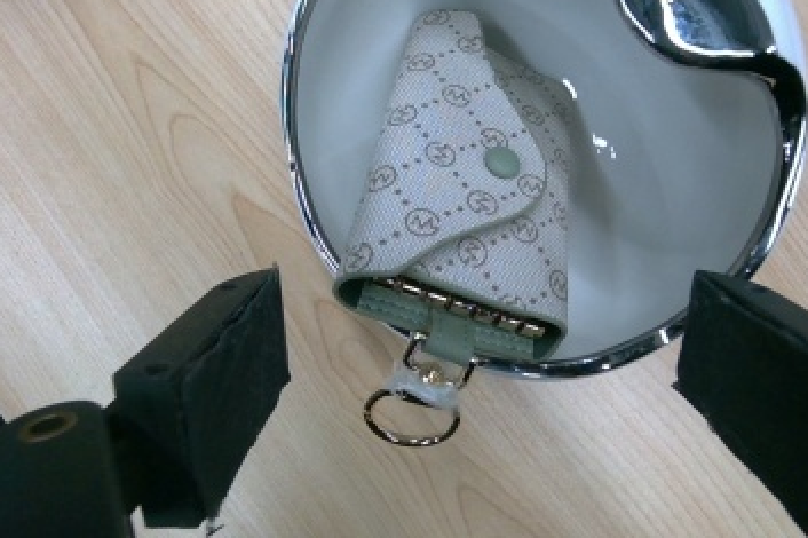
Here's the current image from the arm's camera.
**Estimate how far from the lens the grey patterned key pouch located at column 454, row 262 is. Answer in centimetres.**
12.7 centimetres.

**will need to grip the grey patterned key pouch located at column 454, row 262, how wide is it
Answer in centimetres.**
5.9 centimetres.

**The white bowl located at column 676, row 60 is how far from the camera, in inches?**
3.9 inches.

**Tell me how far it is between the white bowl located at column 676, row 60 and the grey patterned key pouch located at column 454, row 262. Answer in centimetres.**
6.6 centimetres.

